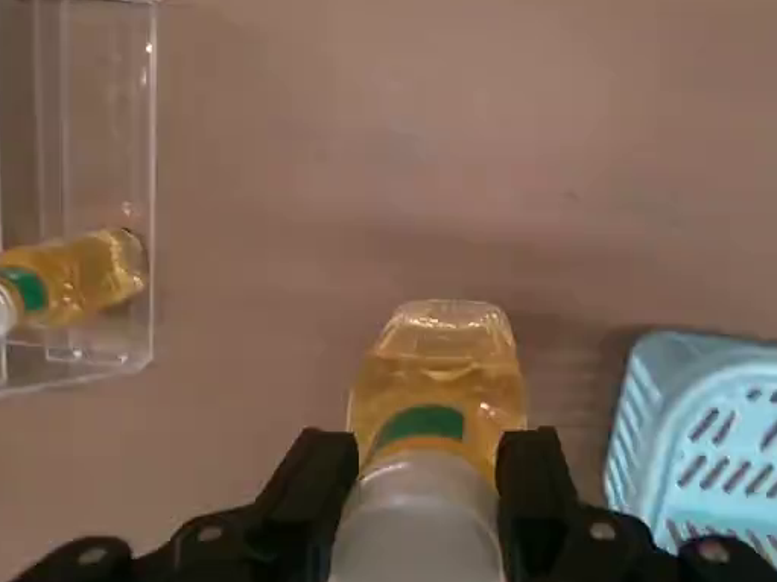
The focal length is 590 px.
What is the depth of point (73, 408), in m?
0.531
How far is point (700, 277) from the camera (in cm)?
51.4
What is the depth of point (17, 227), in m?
0.498
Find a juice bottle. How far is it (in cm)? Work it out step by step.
Position in the image: (55, 283)
Endpoints: (49, 242), (66, 324)
Span in the image = √((66 - 49)² + (324 - 242)²) = 84 px
Actual span ≈ 6.0 cm
Depth = focal length · actual span / span in the image = 590 · 6.0 / 84 = 42.1 cm
